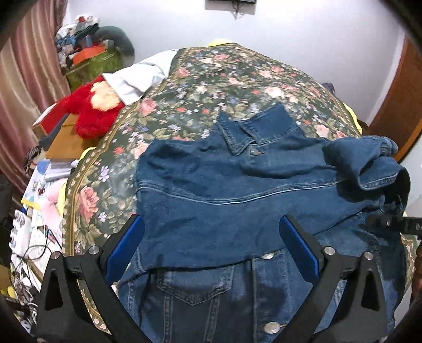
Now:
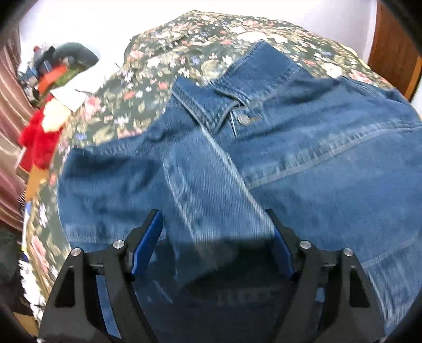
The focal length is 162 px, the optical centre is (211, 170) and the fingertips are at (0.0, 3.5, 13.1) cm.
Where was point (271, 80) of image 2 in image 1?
[277, 132]
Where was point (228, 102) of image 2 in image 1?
[248, 139]
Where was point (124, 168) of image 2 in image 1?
[184, 159]
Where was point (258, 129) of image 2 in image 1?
[262, 160]
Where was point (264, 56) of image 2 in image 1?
[277, 114]
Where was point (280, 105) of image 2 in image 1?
[278, 148]
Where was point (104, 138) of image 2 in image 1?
[163, 135]
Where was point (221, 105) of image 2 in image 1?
[244, 140]
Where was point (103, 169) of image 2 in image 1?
[173, 156]
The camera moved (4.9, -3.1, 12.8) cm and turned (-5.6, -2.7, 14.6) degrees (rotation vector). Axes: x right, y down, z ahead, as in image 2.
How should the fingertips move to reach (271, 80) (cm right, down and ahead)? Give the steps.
Same point in image 1: (277, 132)
Lens distortion: too large to triangulate
Estimated depth ≈ 17.8 cm
Right of the camera ≈ 7.8 cm
Down from the camera ≈ -11.7 cm
Offset = (right, down, depth) − fingertips = (7.8, -11.7, 17.8) − (0.0, 3.5, 13.1) = (7.8, -15.2, 4.7) cm
If I closed now, would that point be between the fingertips? no
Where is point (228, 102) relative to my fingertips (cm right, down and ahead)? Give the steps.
Same point in image 1: (248, 139)
Lens distortion: small
With the camera's turn undone = (248, 139) rotated by (5.6, 2.7, -14.6) degrees = (246, 112)
Parallax in x = 246 − 228 = 18 px
Pixels from centre = 246 − 211 = 35 px
Depth = (focal length × move right − pixels from centre × move ahead) ÷ parallax = (162 × 4.9 − 35 × 12.8) ÷ 18 = (793.8 − 448) ÷ 18 = 345.8 ÷ 18 = 19.2 cm
Right of the camera ≈ 2.1 cm
Down from the camera ≈ -8.5 cm
Offset = (right, down, depth) − fingertips = (2.1, -8.5, 19.2) − (0.0, 3.5, 13.1) = (2.1, -12.0, 6.1) cm
If I closed now, would that point be between the fingertips? no
